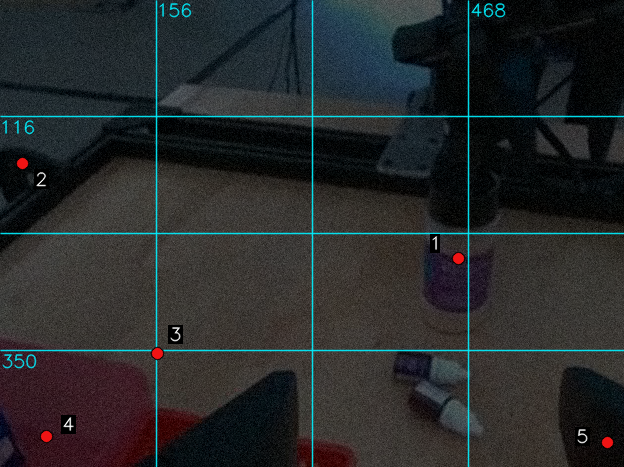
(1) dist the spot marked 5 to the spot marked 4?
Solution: 15.0 in
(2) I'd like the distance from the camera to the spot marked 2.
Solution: 24.2 in
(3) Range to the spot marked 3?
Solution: 17.7 in
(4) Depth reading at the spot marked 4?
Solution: 15.5 in
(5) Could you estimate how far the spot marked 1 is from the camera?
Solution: 15.8 in
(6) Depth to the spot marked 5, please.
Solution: 3.3 in
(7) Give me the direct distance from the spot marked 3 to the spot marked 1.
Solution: 8.5 in
